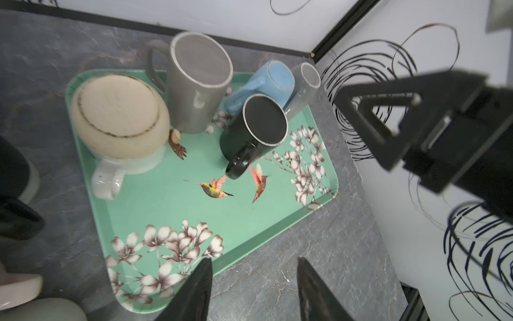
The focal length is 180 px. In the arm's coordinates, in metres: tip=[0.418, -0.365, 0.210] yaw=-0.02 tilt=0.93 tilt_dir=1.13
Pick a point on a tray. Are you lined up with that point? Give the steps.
Tray: pixel (166, 200)
Where the gripper would land, going straight down: (186, 247)
Gap right in the picture ~ -0.034 m
Gap up in the picture ~ 0.059 m
Picture right, in the arm's axes = (cos(yaw), sin(yaw)) = (cos(-0.02), sin(-0.02)) = (1.000, -0.020)
Picture up, in the arm's axes = (-sin(yaw), cos(yaw)) = (0.020, 1.000)
Move = gap right * picture right + gap up * picture up = -0.034 * (1.000, -0.020) + 0.059 * (0.020, 1.000) = (-0.033, 0.060) m
Goal = tip + move = (0.418, -0.365) + (-0.033, 0.060) = (0.385, -0.305) m
Distance to move = sqrt((-0.033)**2 + 0.060**2) = 0.068 m
Lined up (within 0.02 m)? 0.068 >= 0.02, so no
